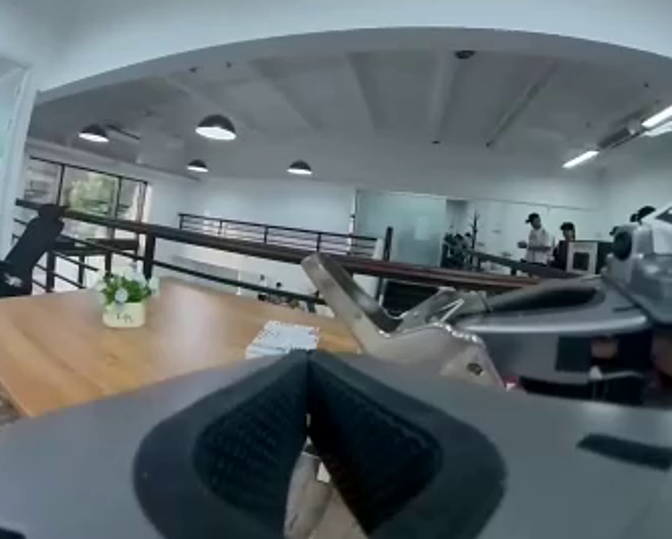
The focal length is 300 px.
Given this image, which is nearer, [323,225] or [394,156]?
[394,156]

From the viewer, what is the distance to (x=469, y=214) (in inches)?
250.79

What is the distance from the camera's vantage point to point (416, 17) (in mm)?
1116

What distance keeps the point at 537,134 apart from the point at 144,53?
5.972m

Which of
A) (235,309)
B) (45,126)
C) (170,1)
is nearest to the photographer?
(235,309)

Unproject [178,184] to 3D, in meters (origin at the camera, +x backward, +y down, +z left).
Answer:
(-6.220, -1.848, 3.612)

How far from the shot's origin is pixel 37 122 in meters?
3.291

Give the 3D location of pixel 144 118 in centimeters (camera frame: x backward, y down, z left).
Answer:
(-468.3, -281.0, 371.1)

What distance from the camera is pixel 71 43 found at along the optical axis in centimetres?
176.7

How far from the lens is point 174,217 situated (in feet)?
21.067

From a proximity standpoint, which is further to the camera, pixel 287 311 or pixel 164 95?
pixel 164 95

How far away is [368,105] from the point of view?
177.31 inches

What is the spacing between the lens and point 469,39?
1136mm

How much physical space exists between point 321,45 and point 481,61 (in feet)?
9.259

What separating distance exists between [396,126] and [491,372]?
5.773m

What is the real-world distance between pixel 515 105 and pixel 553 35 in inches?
144.70

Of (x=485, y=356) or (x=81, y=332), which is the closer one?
(x=485, y=356)

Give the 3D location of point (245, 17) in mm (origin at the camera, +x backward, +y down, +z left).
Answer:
(-1328, -1452, 507)

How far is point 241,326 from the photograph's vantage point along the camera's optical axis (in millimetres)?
991

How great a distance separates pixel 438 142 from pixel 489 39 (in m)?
5.023

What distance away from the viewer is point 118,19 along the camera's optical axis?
5.193ft

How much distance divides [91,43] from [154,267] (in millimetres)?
2181

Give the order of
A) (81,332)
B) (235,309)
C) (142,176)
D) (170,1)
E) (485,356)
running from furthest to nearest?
(142,176) > (170,1) > (235,309) > (81,332) > (485,356)
